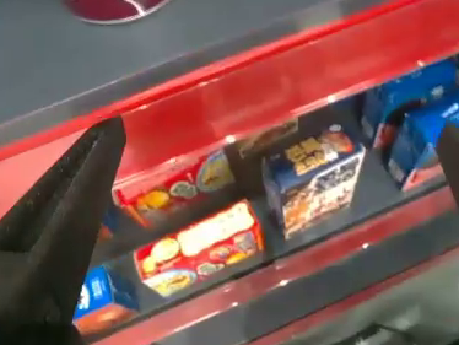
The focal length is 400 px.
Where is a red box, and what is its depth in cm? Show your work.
Location: (217, 242)
Endpoints: (140, 278), (258, 223)
Span in the image = √((258 - 140)² + (278 - 223)²) = 130 px
Real span ≈ 14.4 cm
Distance from the camera = focal length · real span / span in the image = 400 · 14.4 / 130 = 44.3 cm
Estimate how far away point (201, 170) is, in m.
0.510
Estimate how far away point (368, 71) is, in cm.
20.3
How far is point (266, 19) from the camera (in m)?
0.183
